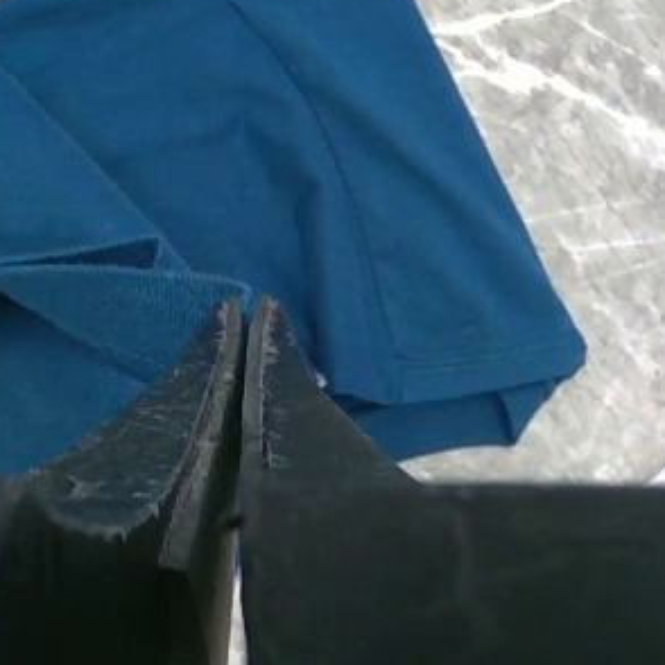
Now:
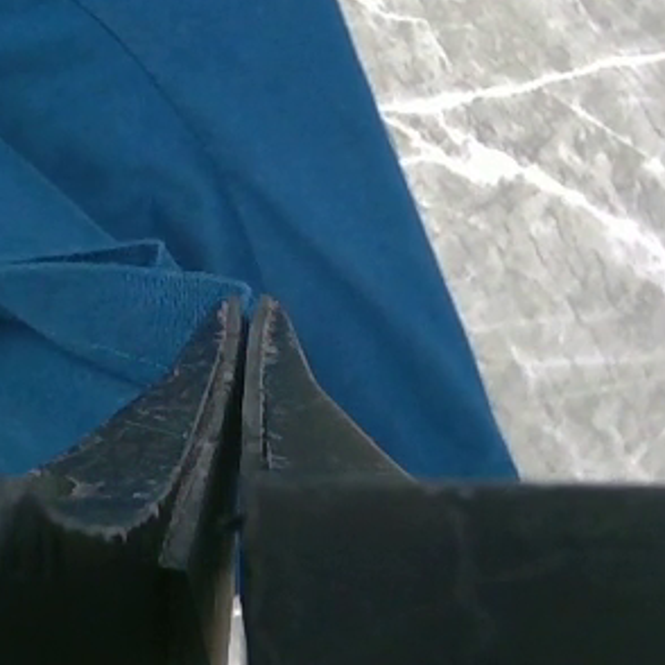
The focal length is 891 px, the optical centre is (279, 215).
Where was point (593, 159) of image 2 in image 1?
[604, 68]
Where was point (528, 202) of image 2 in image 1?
[556, 107]
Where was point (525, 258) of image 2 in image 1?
[560, 156]
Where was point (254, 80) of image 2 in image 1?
[325, 6]
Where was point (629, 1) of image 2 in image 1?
out of view
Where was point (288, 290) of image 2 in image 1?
[372, 190]
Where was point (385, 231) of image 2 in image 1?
[449, 133]
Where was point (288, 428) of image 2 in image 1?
on the gripper
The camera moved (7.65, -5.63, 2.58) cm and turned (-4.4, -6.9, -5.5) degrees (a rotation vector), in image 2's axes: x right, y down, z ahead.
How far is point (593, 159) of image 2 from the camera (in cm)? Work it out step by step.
Same point in image 1: (604, 68)
Lens distortion: small
Without the rotation = (604, 68) rotated by (4.4, 6.9, 5.5) degrees = (755, 26)
Parallax in x = 755 - 593 = 162 px
Pixels from centre = 755 - 279 = 476 px
Depth = (focal length × move right - pixels from centre × move ahead) / parallax = (891 × 7.65 - 476 × 2.58) / 162 = (6816.15 - 1228.08) / 162 = 5588.07 / 162 = 34.5 cm
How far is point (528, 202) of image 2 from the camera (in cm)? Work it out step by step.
Same point in image 1: (556, 107)
Lens distortion: small
Without the rotation = (556, 107) rotated by (4.4, 6.9, 5.5) degrees = (696, 64)
Parallax in x = 696 - 528 = 168 px
Pixels from centre = 696 - 279 = 417 px
Depth = (focal length × move right - pixels from centre × move ahead) / parallax = (891 × 7.65 - 417 × 2.58) / 168 = (6816.15 - 1075.86) / 168 = 5740.29 / 168 = 34.2 cm
